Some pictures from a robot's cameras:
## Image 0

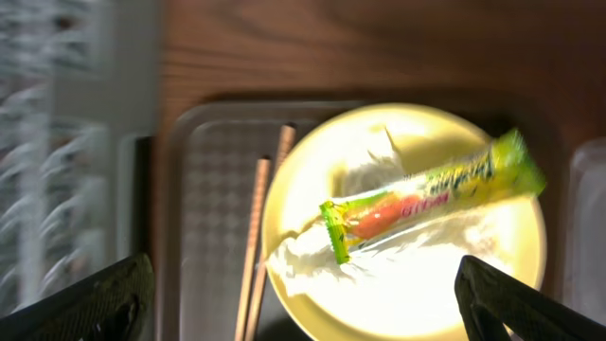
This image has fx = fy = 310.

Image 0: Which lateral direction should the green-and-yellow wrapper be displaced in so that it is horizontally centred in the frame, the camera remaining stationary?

left

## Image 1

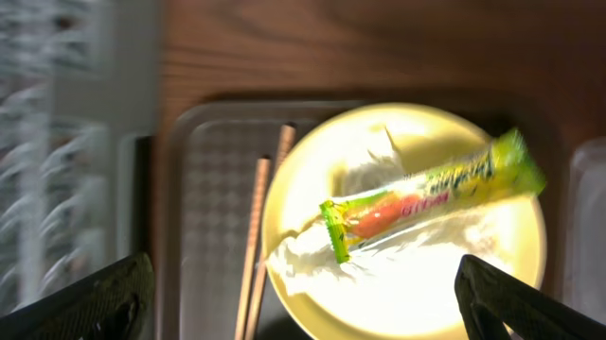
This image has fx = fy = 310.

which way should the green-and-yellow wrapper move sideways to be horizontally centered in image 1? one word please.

left

